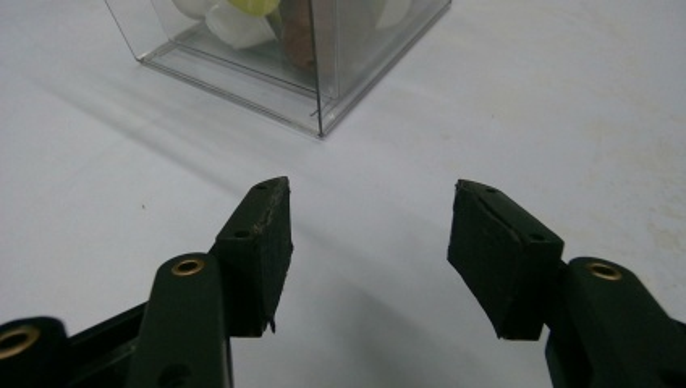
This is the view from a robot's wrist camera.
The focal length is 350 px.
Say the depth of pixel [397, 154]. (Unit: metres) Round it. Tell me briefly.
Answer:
That's 0.18 m.
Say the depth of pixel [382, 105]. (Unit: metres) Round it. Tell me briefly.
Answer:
That's 0.21 m.
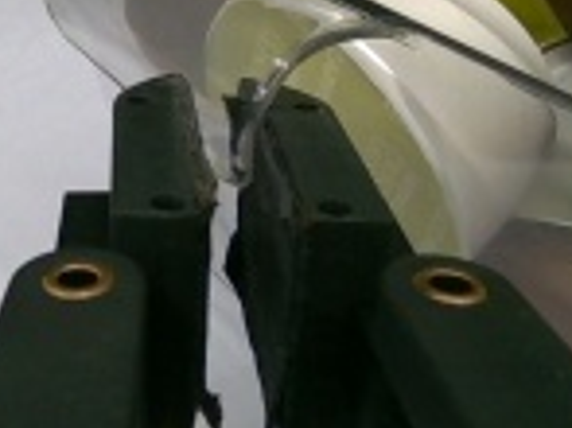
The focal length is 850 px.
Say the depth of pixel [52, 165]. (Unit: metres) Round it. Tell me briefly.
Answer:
That's 0.25 m.
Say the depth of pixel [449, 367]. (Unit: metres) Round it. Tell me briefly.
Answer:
That's 0.06 m.
